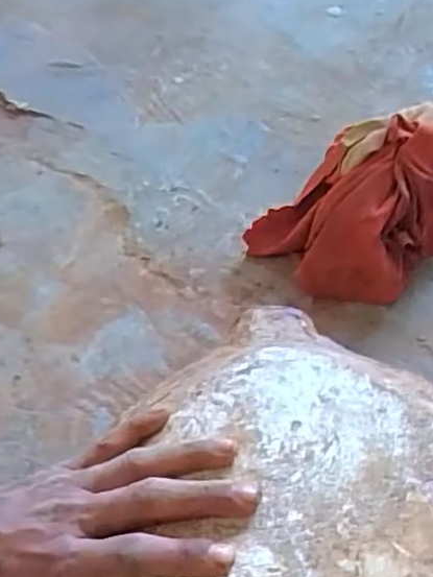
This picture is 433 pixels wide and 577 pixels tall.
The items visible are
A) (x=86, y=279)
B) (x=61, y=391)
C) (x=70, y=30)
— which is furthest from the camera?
(x=70, y=30)

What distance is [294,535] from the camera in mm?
335

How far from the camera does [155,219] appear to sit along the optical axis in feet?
2.409

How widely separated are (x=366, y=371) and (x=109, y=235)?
37.9 cm

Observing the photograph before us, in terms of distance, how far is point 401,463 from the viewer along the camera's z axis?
14.19 inches

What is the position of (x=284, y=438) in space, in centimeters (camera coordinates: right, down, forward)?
(3.8, 8.5, 38.7)

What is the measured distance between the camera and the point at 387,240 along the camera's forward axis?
1.949ft

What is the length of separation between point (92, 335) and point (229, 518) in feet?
1.026

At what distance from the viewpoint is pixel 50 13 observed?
102.8 cm

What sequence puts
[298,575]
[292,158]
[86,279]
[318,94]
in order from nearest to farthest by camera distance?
1. [298,575]
2. [86,279]
3. [292,158]
4. [318,94]

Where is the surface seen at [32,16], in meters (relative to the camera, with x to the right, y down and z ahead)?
(-0.252, -0.372, 1.031)

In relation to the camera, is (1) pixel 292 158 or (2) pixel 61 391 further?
(1) pixel 292 158

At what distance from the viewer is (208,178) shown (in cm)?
75.3

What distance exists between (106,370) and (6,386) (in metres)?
0.085

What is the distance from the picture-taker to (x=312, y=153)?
30.36 inches

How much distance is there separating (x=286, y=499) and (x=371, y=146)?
36.7 centimetres

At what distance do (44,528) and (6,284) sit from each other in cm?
38.4

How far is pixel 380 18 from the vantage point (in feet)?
3.083

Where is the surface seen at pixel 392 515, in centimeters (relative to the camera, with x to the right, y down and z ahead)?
(8.8, 11.3, 33.6)

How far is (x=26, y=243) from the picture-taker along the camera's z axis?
0.731 metres

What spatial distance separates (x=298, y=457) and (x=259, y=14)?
29.77 inches

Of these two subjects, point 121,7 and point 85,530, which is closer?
point 85,530

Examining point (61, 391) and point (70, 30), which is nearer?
point (61, 391)
